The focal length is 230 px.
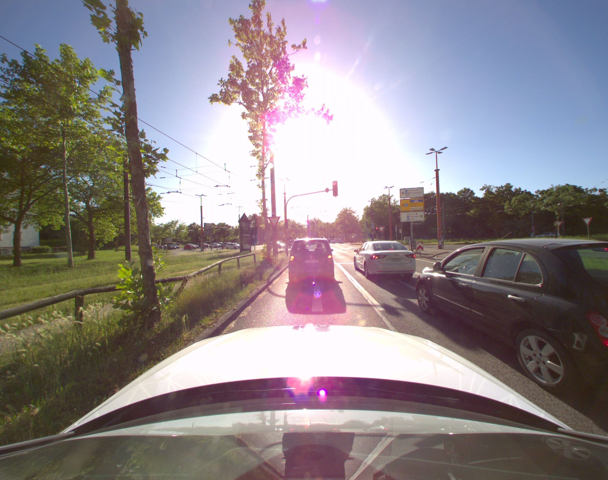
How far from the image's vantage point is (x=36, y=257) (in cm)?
2908

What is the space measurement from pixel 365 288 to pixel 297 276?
2458 mm

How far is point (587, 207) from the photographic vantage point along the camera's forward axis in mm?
48329

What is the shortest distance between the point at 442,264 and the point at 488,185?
76794 millimetres

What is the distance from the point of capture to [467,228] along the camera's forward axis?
62.7m

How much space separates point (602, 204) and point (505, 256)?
7858 cm

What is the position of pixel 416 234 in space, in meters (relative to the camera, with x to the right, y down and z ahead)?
(32.79, -1.15, 68.93)

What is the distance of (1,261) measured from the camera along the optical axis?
82.0 feet

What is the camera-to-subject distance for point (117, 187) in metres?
23.5

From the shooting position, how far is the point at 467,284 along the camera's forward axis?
348 centimetres

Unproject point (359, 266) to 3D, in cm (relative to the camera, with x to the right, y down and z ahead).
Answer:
(238, 130, 1071)

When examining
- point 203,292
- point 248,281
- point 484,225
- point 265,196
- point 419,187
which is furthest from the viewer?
point 484,225

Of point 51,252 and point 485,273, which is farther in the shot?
point 51,252

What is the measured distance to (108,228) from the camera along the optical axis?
105ft

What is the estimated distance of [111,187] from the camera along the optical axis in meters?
21.3

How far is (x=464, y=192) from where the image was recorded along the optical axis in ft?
216

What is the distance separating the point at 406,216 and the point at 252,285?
1933cm

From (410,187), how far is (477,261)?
21116 millimetres

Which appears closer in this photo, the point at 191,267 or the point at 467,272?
the point at 467,272

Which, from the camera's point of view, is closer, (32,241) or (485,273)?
(485,273)

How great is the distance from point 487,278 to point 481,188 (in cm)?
7762

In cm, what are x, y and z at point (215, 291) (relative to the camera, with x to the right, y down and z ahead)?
(-230, 131, 566)

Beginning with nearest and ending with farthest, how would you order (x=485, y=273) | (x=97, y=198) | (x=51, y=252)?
(x=485, y=273) → (x=97, y=198) → (x=51, y=252)
